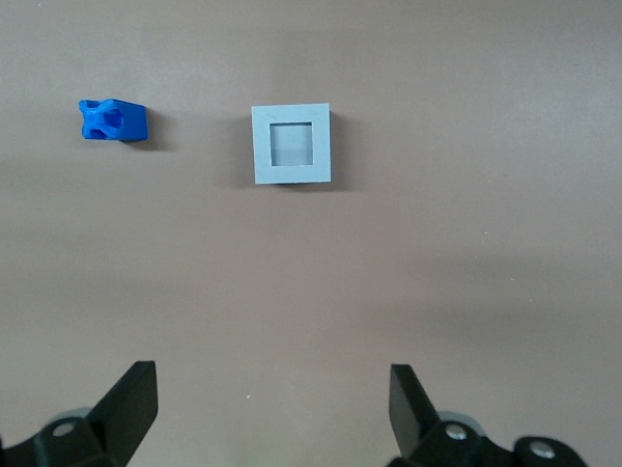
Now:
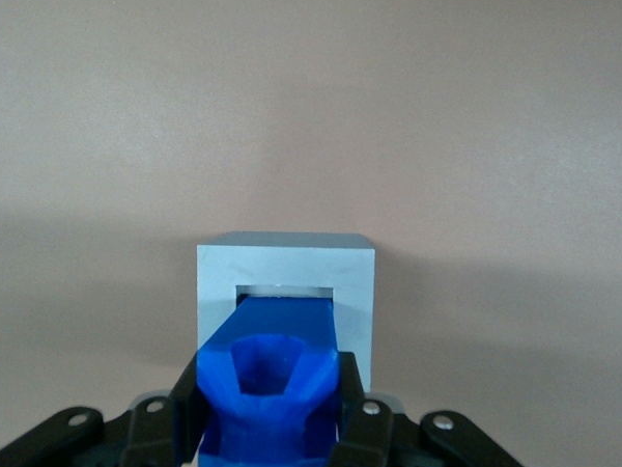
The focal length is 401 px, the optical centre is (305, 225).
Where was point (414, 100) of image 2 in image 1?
[352, 36]
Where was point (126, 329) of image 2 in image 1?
[209, 170]
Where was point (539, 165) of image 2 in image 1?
[418, 67]
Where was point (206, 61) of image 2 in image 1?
[242, 22]
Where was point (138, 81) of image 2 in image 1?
[207, 35]
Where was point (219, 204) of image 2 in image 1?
[254, 99]
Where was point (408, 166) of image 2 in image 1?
[351, 72]
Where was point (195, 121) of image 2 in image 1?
[238, 55]
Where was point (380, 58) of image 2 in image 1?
[334, 15]
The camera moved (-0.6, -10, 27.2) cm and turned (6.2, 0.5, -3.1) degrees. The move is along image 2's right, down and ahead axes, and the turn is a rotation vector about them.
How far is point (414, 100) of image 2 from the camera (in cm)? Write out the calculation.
Match in image 1: (352, 36)
Lens distortion: small
Corrected for the turn = (352, 36) rotated by (-6.2, -0.5, 3.1) degrees = (355, 89)
Disparity in x = 355 - 414 = -59 px
Pixels from centre = 355 - 305 = 50 px
Depth = (focal length * move right - pixels from centre * move ahead) / disparity = (401 * (-0.6) - 50 * 27.2) / (-59) = (-240.6 - 1360) / (-59) = -1600.6 / (-59) = 27.1 cm
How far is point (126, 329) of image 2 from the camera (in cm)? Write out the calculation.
Match in image 1: (209, 170)
Lens distortion: small
Corrected for the turn = (209, 170) rotated by (-6.2, -0.5, 3.1) degrees = (208, 208)
Disparity in y = 208 - 329 = -121 px
Pixels from centre = 208 - 225 = -17 px
Depth = (focal length * move down - pixels from centre * move ahead) / disparity = (401 * (-10) - (-17) * 27.2) / (-121) = (-4010 - (-462.4)) / (-121) = -3547.6 / (-121) = 29.3 cm
